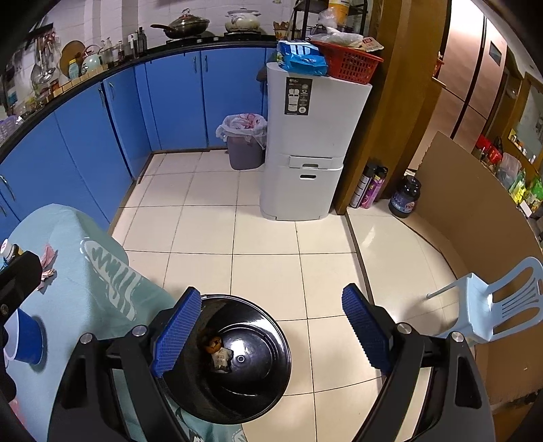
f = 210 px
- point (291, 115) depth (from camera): 0.618 m
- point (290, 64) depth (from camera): 0.453 m
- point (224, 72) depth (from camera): 0.948 m
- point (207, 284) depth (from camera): 0.819 m
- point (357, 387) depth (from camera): 0.581 m
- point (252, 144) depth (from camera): 1.145 m
